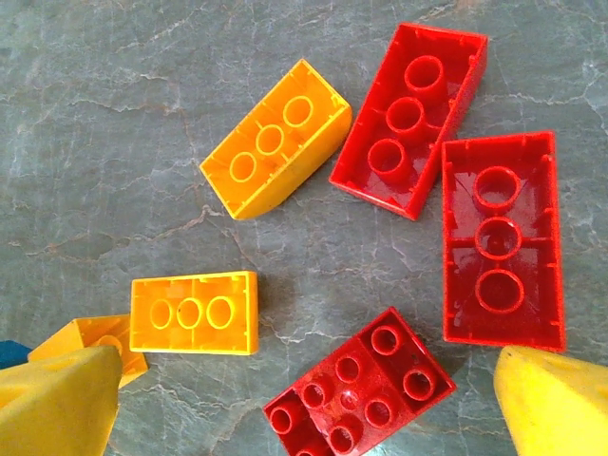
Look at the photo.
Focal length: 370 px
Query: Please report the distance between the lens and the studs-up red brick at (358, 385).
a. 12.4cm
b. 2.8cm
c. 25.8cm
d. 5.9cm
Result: a
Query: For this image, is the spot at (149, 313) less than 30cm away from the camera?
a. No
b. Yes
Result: b
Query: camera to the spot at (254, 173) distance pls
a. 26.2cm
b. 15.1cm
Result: b
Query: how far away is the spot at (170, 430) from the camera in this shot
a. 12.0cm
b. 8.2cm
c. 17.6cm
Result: c
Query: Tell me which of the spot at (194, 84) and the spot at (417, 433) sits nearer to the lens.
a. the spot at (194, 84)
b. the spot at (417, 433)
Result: b
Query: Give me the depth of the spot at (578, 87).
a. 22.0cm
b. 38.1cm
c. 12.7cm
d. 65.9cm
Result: c
